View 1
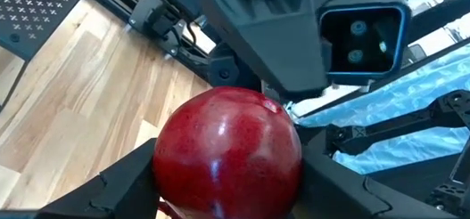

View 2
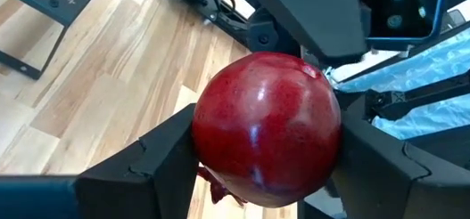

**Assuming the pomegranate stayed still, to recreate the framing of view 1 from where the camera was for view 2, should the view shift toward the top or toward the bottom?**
toward the top

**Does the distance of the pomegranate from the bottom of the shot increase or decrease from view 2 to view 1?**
decrease

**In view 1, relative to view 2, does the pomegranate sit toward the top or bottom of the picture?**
bottom

